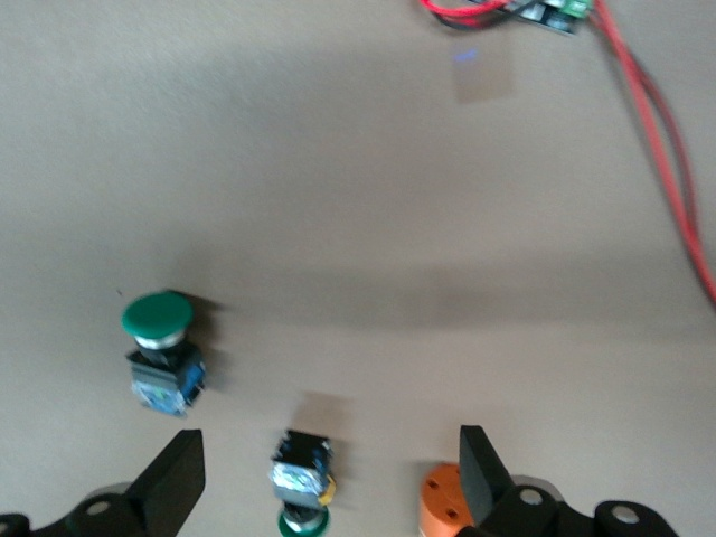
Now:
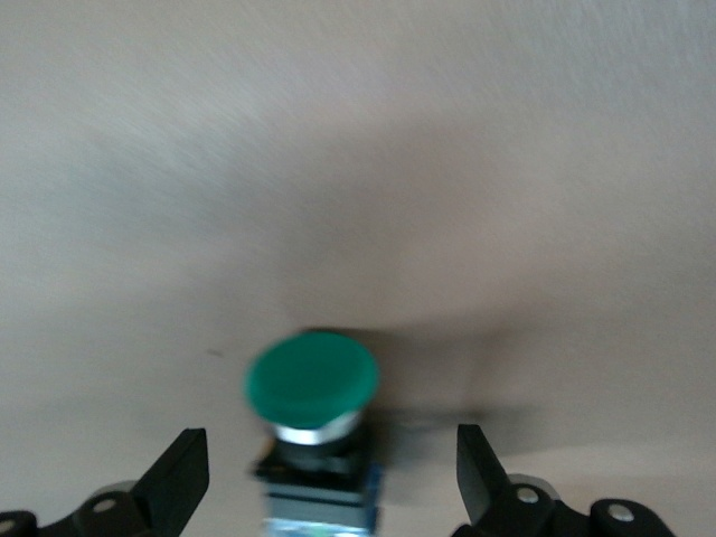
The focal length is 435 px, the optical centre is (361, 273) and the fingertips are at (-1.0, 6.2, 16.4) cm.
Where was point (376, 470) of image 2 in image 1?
[192, 367]
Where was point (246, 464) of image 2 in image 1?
[125, 352]
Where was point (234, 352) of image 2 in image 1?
[129, 294]
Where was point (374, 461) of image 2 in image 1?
[189, 362]
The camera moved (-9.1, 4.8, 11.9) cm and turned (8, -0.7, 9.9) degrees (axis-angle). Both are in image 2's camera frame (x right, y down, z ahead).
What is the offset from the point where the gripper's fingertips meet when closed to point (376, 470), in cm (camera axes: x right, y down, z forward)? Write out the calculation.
Same point in image 1: (192, 367)
Lens distortion: small
Without the rotation = (192, 367) rotated by (-8, 0.7, -9.9) degrees = (215, 461)
Shift in x = 215 - 376 = -161 px
Pixels from centre = 215 - 361 = -146 px
Depth = (focal length * move right - pixels from centre * move ahead) / shift = (435 * (-9.1) - (-146) * 11.9) / (-161) = (-3958.5 - (-1737.4)) / (-161) = -2221.1 / (-161) = 13.8 cm
Right of the camera = (x - centre x) * depth / focal length = (376 - 361) * 13.8 / 435 = 0.5 cm
Down from the camera = (y - centre y) * depth / focal length = (470 - 273) * 13.8 / 435 = 6.2 cm
Offset = (right, down, depth) - fingertips = (0.5, 6.2, 13.8) - (-1.0, 6.2, 16.4) = (1.5, 0.0, -2.6) cm
Between the fingers? maybe
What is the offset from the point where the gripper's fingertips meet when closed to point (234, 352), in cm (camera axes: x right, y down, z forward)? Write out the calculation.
Same point in image 1: (129, 294)
Lens distortion: small
Without the rotation = (129, 294) rotated by (-8, 0.7, -9.9) degrees = (143, 395)
Shift in x = 143 - 234 = -91 px
Pixels from centre = 143 - 361 = -218 px
Depth = (focal length * move right - pixels from centre * move ahead) / shift = (435 * (-9.1) - (-218) * 11.9) / (-91) = (-3958.5 - (-2594.2)) / (-91) = -1364.3 / (-91) = 15.0 cm
Right of the camera = (x - centre x) * depth / focal length = (234 - 361) * 15.0 / 435 = -4.4 cm
Down from the camera = (y - centre y) * depth / focal length = (352 - 273) * 15.0 / 435 = 2.7 cm
Offset = (right, down, depth) - fingertips = (-4.4, 2.7, 15.0) - (-1.0, 6.2, 16.4) = (-3.4, -3.5, -1.4) cm
Between the fingers? no
